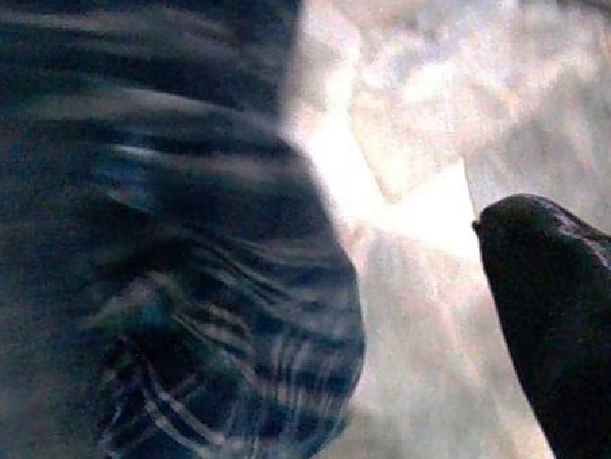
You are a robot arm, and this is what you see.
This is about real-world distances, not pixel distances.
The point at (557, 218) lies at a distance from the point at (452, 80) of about 889 mm.
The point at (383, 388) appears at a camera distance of 726 mm.
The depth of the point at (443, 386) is 732 mm.
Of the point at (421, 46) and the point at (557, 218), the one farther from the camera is the point at (421, 46).
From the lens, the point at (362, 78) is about 908 mm away.
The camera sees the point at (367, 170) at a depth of 840 mm.
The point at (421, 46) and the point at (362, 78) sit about 130 mm from each other.
